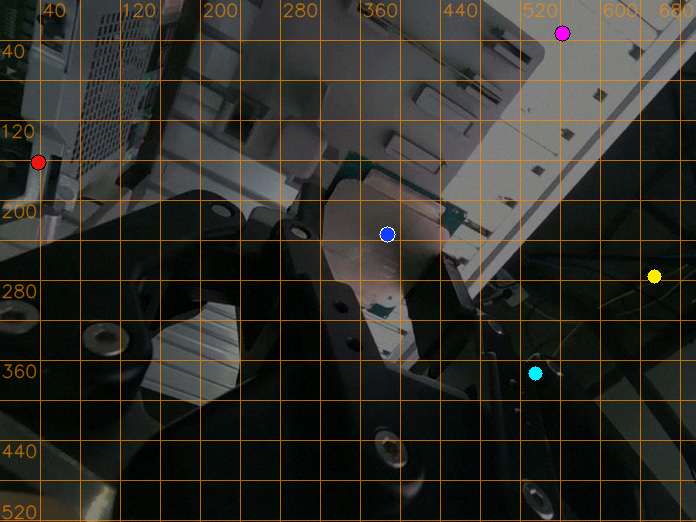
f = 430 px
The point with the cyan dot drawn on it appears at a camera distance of 4.3 in.
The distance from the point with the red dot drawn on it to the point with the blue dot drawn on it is 9.0 in.
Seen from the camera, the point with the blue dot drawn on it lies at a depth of 5.6 in.
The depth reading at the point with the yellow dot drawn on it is 57.4 in.
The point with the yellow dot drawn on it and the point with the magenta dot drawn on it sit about 56.5 in from each other.
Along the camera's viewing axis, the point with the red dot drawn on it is 9.9 in out.
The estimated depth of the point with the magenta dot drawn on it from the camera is 13.8 in.
